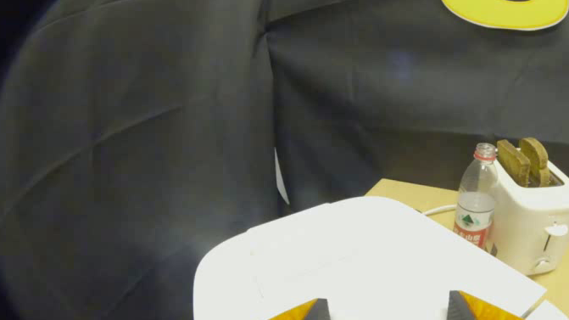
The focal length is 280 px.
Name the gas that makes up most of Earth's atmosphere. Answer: Nitrogen
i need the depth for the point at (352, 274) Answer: 201mm
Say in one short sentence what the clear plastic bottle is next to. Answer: The bottle is next to a white toaster.
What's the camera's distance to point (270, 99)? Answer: 900mm
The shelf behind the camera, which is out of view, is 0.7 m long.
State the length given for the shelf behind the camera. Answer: 0.7 m
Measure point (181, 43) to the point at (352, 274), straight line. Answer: 755mm
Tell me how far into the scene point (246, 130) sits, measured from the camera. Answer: 859mm
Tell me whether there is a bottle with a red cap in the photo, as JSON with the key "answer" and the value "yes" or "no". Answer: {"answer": "yes"}
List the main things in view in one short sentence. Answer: In view are a plastic bottle, a white toaster with brown slices in it, a large white surface, dark fabric, part of a yellow object and the gripper's tips.
